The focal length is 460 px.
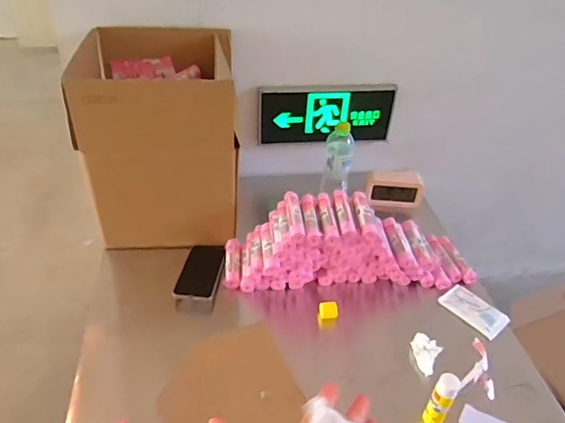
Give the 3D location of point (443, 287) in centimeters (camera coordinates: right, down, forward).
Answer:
(34.3, 16.3, 99.5)

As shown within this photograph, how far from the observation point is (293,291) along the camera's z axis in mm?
991

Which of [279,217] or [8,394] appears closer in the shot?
[279,217]

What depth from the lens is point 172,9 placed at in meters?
1.002

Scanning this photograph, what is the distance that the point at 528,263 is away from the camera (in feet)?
6.244

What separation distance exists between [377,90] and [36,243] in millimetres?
1295

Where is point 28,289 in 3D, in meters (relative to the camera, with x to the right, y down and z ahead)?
(-0.849, 0.260, 1.502)

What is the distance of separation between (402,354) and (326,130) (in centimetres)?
60.6

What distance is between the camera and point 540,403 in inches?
31.43

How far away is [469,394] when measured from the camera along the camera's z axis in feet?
2.601

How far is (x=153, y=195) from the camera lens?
923 millimetres

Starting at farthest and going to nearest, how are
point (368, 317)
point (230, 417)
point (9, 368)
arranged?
1. point (9, 368)
2. point (368, 317)
3. point (230, 417)

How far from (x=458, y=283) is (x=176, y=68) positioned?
795 mm

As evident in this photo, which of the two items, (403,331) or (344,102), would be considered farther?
(344,102)

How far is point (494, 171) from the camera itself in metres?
2.060

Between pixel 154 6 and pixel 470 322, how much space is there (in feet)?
3.057

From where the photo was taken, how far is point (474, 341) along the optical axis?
888 millimetres

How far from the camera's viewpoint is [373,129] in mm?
1240

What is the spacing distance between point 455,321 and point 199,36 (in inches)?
31.70

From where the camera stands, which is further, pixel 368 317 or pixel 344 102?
pixel 344 102

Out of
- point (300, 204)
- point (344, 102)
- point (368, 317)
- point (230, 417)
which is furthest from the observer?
point (344, 102)

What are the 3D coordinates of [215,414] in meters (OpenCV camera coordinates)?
(-0.108, 0.328, 0.735)

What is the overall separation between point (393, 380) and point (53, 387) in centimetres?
93.2
